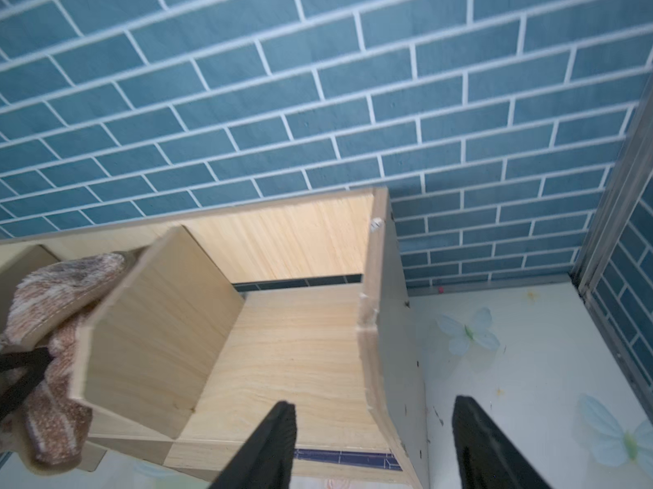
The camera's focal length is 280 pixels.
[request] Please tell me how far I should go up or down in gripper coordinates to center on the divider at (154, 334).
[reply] down: 6.9 cm
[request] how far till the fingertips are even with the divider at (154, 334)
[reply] 10.9 cm
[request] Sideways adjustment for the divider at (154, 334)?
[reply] left: 17.4 cm
